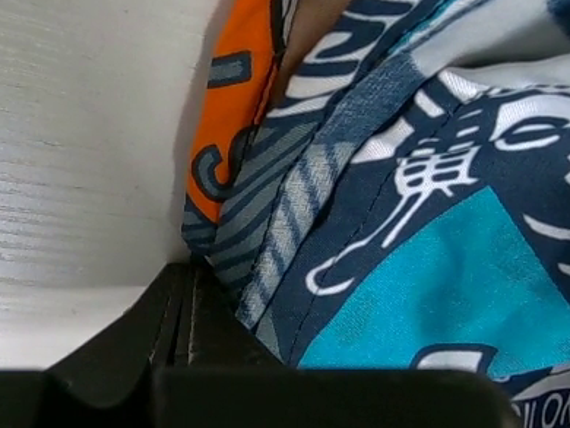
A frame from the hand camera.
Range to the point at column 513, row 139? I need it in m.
about 0.117 metres
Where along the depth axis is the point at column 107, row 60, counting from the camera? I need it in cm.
about 8.7 centimetres
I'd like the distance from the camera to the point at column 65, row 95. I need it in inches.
about 3.6 inches
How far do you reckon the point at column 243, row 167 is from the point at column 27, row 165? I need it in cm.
about 4.0 centimetres
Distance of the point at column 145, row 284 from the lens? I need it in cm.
about 14.4 centimetres
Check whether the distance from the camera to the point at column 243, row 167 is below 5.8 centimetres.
no
